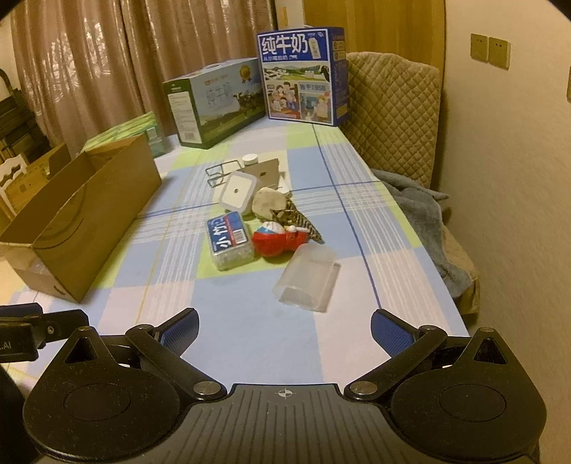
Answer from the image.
the spot at (378, 273) distance from lens	31 centimetres
point-to-point distance the spot at (181, 174)–the spot at (366, 333)	52 centimetres
the spot at (331, 318) z distance from camera	28 centimetres
camera range to the spot at (366, 333)	26 centimetres
the spot at (225, 265) distance to camera	34 centimetres
closer to viewer the spot at (82, 196) vs the spot at (257, 395)	the spot at (257, 395)
camera range to the spot at (181, 174)	57 centimetres
real distance the spot at (257, 395) to the spot at (331, 318)	24 centimetres
